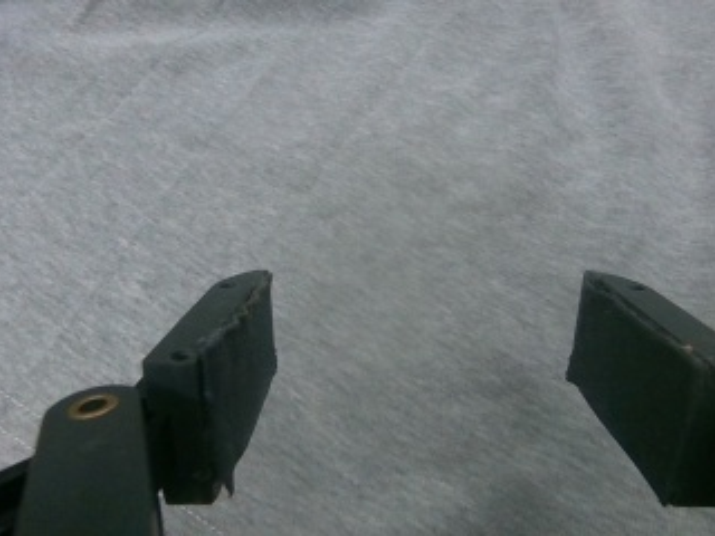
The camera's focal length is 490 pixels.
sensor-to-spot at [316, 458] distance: 5 inches
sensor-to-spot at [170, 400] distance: 3 inches
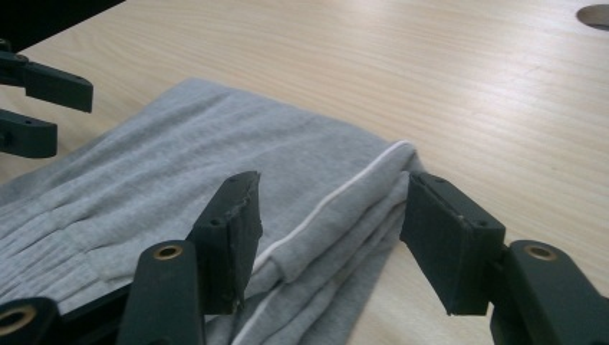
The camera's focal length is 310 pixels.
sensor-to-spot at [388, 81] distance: 10 inches
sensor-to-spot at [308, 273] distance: 6 inches
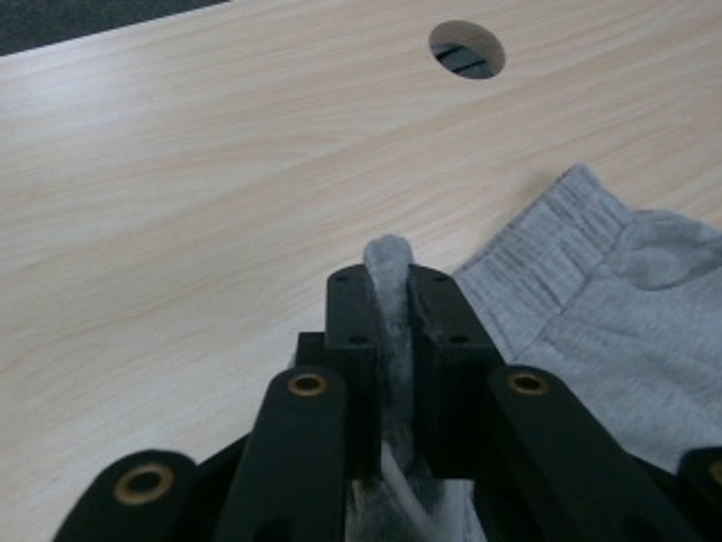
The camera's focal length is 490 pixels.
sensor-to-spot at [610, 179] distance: 11 inches
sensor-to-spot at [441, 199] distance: 10 inches
